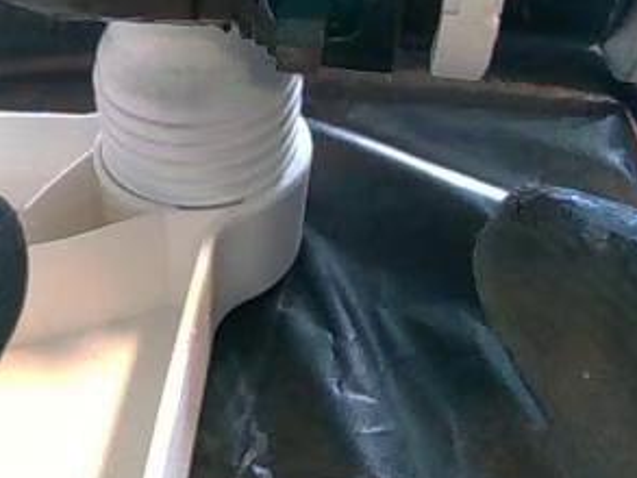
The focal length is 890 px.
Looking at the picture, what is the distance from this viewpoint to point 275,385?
21.3 cm

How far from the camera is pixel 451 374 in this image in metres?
0.218

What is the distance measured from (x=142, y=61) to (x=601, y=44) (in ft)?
0.297

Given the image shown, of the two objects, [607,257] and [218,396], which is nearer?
[607,257]

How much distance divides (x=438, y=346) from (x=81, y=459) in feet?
0.292

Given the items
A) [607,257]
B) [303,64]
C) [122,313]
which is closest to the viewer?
[607,257]

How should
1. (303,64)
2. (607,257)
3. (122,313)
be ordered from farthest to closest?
(122,313) > (303,64) > (607,257)

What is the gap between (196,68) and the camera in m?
0.186

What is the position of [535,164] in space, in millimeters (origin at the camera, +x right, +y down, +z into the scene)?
(64, -23, 277)

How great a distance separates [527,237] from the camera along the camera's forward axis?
9.7 centimetres

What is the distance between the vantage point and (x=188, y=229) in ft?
0.675

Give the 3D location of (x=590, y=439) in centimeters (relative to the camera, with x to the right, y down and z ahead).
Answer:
(2.4, 1.8, 8.5)

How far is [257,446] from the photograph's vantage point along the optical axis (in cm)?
20.2

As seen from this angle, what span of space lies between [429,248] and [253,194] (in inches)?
2.26

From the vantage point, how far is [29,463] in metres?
0.181

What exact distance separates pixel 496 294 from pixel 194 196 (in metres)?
0.112

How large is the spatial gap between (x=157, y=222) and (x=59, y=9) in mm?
62

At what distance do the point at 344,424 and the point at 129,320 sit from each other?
5.4cm

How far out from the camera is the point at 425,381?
0.217 m

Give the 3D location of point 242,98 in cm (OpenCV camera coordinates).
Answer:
(-1.7, -3.1, 19.4)

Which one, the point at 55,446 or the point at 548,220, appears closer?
the point at 548,220

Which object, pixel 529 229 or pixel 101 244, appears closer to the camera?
pixel 529 229

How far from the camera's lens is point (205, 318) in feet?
0.663
